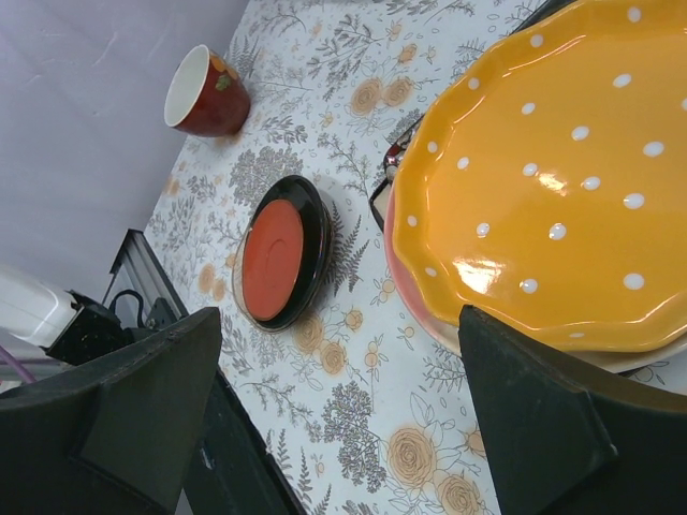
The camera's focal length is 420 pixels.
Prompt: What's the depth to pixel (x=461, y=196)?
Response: That's 25.6 cm.

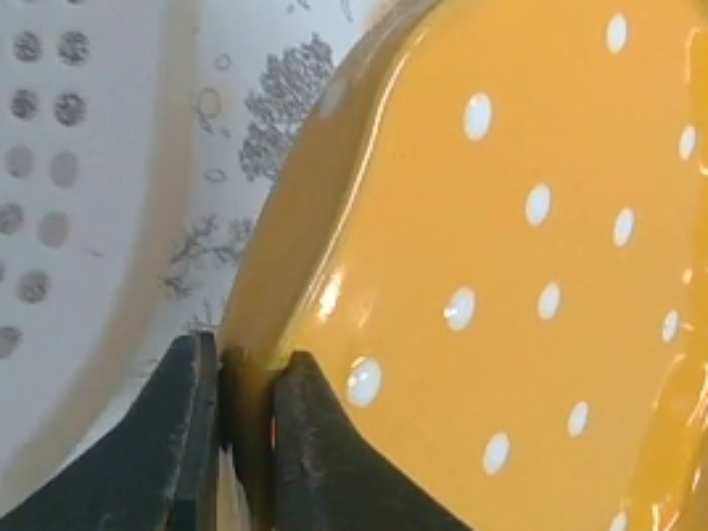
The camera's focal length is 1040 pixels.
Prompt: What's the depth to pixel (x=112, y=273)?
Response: That's 18.5 cm.

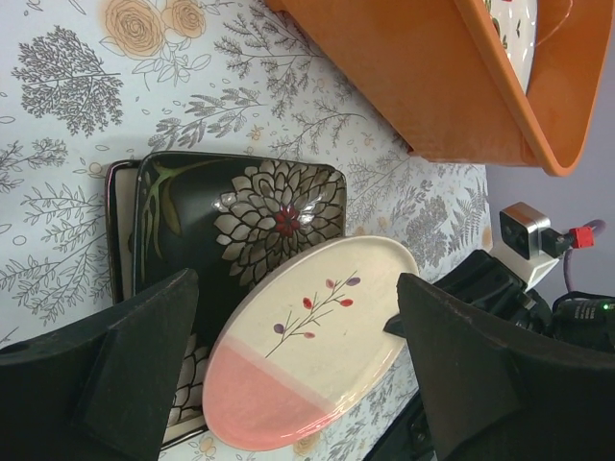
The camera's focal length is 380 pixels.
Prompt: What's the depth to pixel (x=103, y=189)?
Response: That's 25.0 cm.

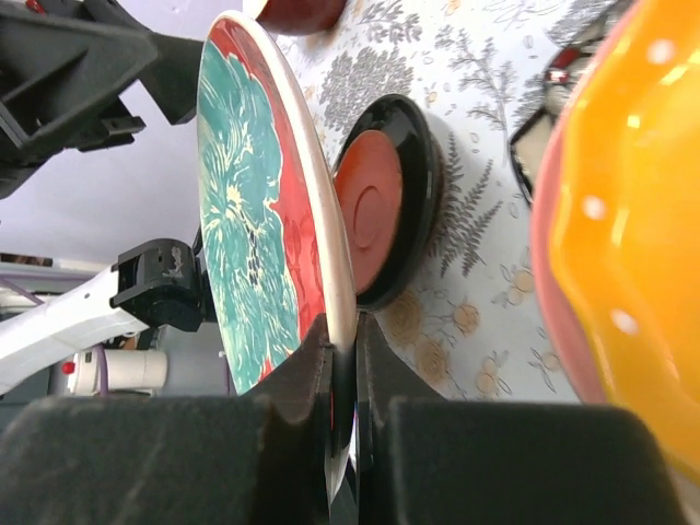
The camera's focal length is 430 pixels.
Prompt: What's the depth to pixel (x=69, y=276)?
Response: That's 72.3 cm.

